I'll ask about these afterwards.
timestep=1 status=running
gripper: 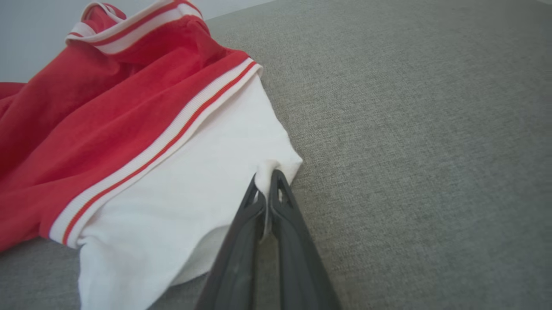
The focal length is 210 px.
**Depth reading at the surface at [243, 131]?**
118 mm

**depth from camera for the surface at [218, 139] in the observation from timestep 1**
118 mm

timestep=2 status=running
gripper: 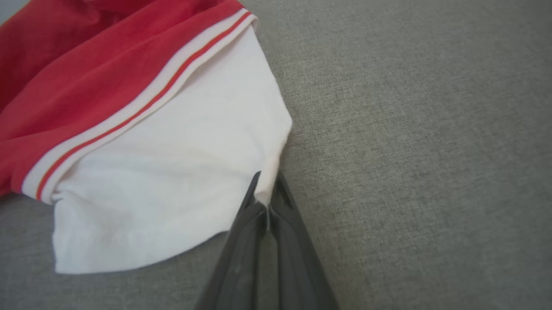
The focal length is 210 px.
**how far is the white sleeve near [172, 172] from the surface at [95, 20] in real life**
115 mm

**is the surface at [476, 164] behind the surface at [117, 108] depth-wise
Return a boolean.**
False

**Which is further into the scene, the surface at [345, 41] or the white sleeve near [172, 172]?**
The surface at [345, 41]

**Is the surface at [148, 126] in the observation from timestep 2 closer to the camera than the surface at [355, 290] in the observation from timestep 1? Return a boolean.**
False

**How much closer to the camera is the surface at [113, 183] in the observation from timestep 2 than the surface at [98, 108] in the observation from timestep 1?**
33 mm

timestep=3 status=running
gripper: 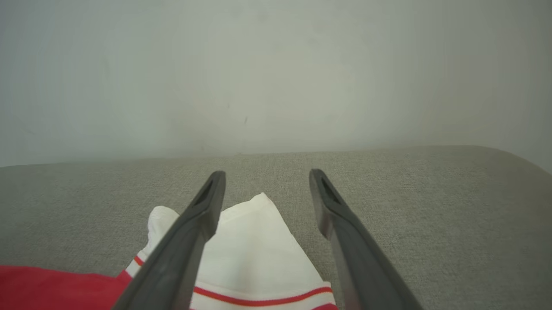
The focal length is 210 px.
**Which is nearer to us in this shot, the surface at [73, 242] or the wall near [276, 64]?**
The surface at [73, 242]

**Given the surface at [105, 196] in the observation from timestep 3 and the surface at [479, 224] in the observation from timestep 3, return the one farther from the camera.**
The surface at [105, 196] in the observation from timestep 3

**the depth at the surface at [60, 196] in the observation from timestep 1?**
105 mm

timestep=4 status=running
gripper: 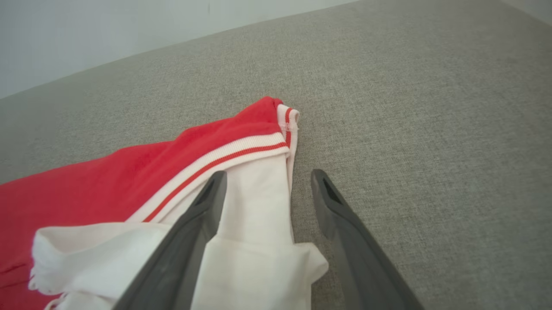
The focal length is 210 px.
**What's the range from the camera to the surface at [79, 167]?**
151 mm

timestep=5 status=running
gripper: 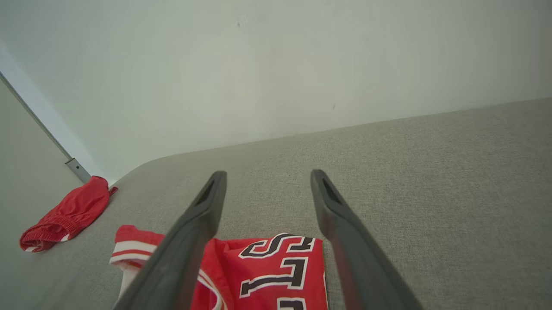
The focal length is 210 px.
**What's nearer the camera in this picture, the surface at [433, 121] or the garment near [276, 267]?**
The garment near [276, 267]

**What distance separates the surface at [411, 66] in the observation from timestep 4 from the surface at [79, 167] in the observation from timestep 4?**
263 mm

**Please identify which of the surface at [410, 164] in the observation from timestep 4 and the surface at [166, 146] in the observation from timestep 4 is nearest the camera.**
The surface at [410, 164] in the observation from timestep 4

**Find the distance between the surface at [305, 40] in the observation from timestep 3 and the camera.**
303 mm

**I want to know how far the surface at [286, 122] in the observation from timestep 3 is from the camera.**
366 mm

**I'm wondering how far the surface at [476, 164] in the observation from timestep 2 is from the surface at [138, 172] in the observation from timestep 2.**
148 mm

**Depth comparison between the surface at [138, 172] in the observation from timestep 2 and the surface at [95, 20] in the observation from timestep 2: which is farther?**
The surface at [95, 20] in the observation from timestep 2

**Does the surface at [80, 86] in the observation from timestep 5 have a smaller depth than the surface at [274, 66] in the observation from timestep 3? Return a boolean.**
False

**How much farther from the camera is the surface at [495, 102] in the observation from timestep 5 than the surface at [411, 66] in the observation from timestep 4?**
210 mm

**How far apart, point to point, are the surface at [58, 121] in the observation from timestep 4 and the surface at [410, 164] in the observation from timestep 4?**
300 mm

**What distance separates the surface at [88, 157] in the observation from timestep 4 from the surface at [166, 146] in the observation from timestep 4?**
73 mm

